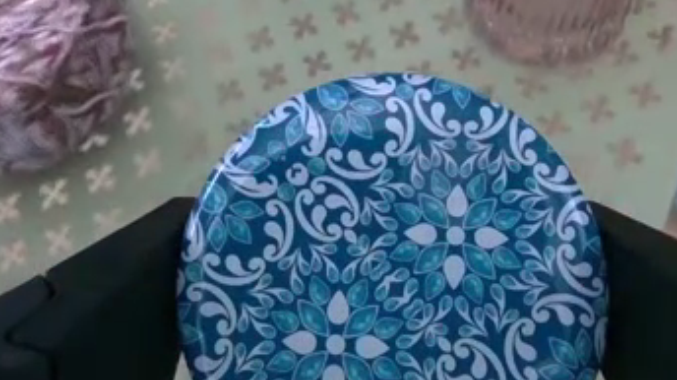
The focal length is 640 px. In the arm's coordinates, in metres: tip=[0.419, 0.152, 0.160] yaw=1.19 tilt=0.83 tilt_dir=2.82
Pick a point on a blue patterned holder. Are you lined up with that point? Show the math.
Blue patterned holder: at (392, 298)
Spot straight below the gripper: (381, 227)
Gap right in the image ≈ 0.001 m
Gap up in the image ≈ -0.016 m
Image right, in the arm's axes = (cos(yaw), sin(yaw)) = (cos(1.19), sin(1.19)) = (0.372, 0.928)
Image up, in the arm's axes = (-sin(yaw), cos(yaw)) = (-0.928, 0.372)
Move = gap right * image right + gap up * image up = 0.001 * (0.372, 0.928) + (-0.016) * (-0.928, 0.372) = (0.015, -0.005) m
Goal = tip + move = (0.419, 0.152) + (0.015, -0.005) = (0.434, 0.147) m
Length of the move = sqrt(0.015^2 + (-0.005)^2) = 0.016 m
Lined up (within 0.02 m)? 0.016 < 0.02, so yes
